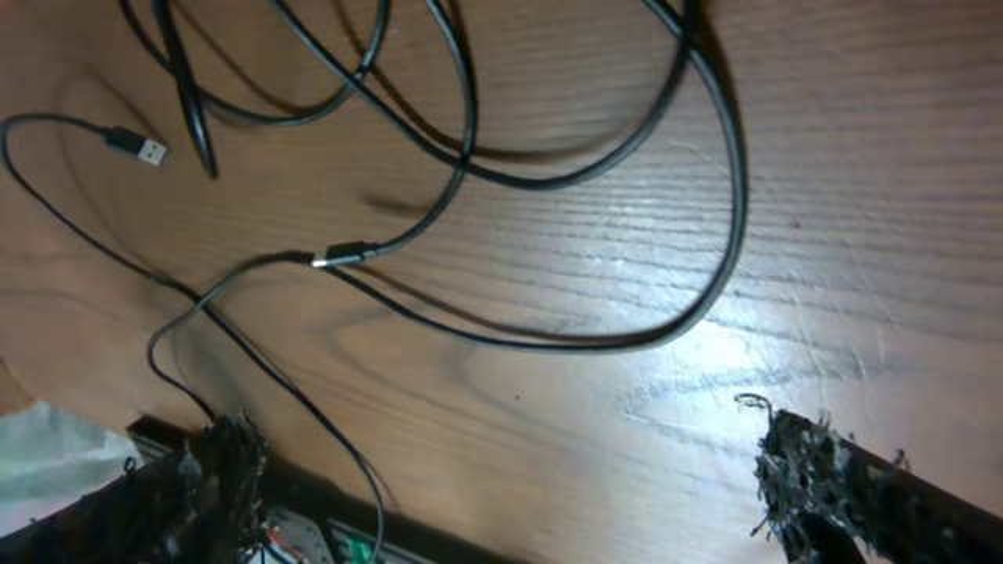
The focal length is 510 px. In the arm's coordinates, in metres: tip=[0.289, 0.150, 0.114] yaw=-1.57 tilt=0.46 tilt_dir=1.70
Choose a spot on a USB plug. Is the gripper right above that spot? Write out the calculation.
USB plug: pixel (123, 140)
Going straight down, the gripper lands at: (645, 232)
Offset right in the image ≈ -0.307 m
Offset up in the image ≈ 0.007 m
Image right, in the arm's axes = (cos(yaw), sin(yaw)) = (cos(-1.57), sin(-1.57)) = (0.001, -1.000)
Image up, in the arm's axes = (-sin(yaw), cos(yaw)) = (1.000, 0.001)
Move = offset right * image right + offset up * image up = -0.307 * (0.001, -1.000) + 0.007 * (1.000, 0.001) = (0.007, 0.307) m
Target = tip + move = (0.289, 0.150) + (0.007, 0.307) = (0.296, 0.457) m
Distance to move = sqrt(0.007^2 + 0.307^2) = 0.307 m
Lined up (within 0.02 m)? 0.307 >= 0.02, so no
